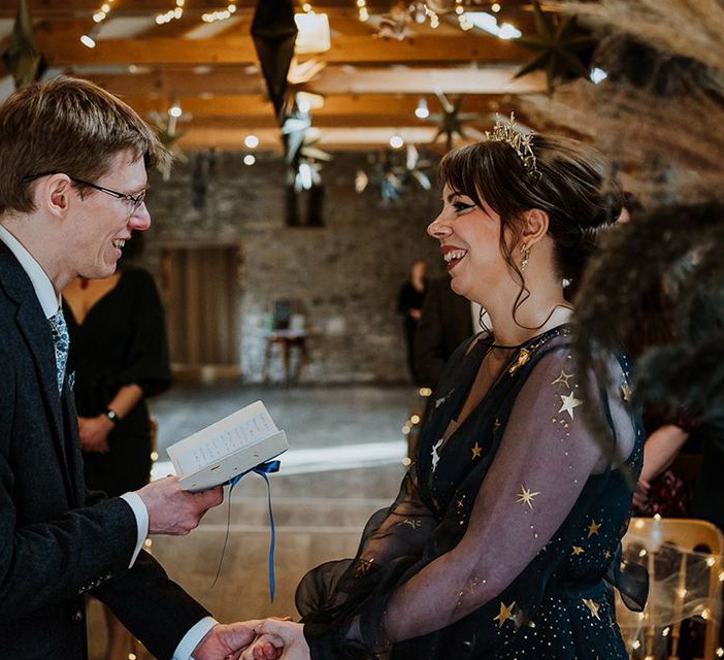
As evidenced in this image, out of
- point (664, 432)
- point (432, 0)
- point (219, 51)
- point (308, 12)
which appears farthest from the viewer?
point (219, 51)

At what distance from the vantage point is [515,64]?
8283mm

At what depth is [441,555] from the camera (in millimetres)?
1567

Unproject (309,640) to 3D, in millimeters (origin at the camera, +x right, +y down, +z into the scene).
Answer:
(-90, 538, 1630)

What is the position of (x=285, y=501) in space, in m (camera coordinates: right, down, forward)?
(-0.55, 1.22, 6.69)

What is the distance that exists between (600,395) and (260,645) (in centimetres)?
84

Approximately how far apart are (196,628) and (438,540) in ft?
1.86

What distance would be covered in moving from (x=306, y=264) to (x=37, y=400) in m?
13.9

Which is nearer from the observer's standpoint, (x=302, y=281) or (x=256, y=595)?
(x=256, y=595)

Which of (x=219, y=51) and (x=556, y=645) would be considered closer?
(x=556, y=645)

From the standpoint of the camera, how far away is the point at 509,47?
25.8 ft

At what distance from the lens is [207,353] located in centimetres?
1633

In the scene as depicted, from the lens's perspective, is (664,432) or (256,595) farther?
(256,595)

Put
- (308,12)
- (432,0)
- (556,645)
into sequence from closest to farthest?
(556,645) → (432,0) → (308,12)

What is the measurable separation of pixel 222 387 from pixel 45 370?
506 inches

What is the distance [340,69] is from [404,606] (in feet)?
27.2

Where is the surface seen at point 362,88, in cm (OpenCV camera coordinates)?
(1, -236, 916)

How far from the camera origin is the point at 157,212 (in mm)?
15350

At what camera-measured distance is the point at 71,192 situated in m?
1.58

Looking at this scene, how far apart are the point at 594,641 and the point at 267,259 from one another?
13969 mm

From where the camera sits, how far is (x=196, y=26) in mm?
10771

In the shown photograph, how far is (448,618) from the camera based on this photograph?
1.54 m

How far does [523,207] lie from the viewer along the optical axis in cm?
165
